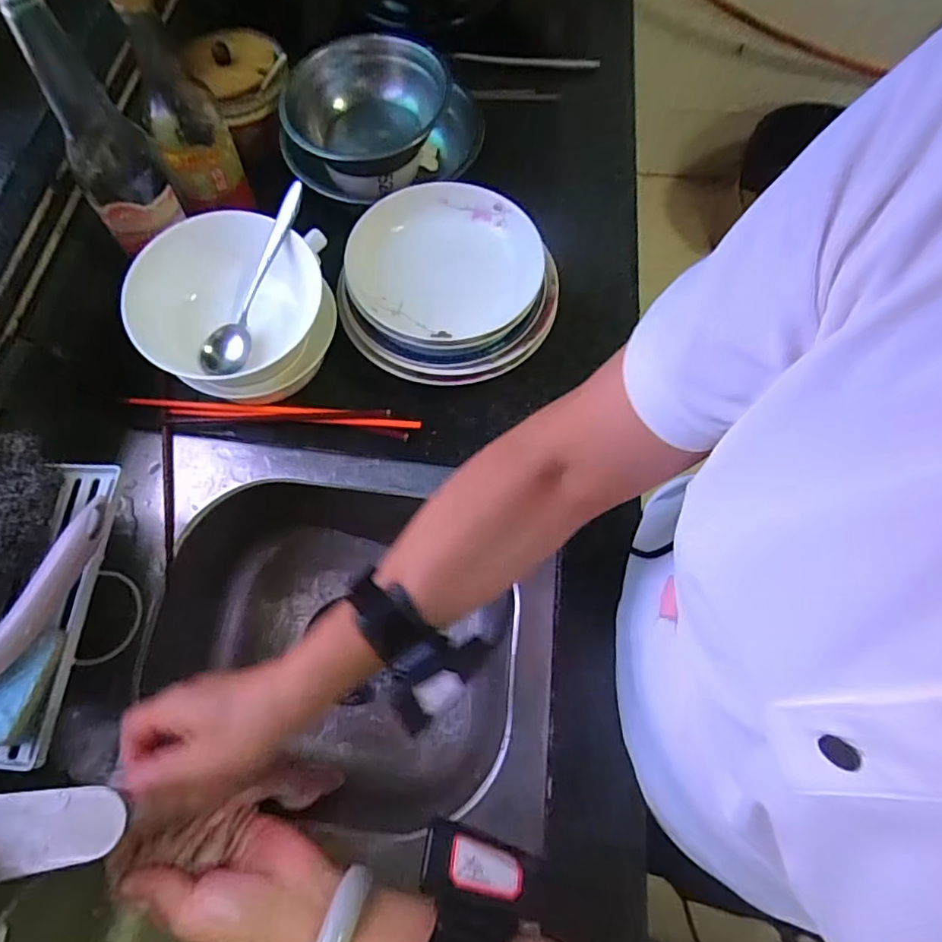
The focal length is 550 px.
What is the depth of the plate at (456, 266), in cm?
51.3
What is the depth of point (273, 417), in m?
0.507
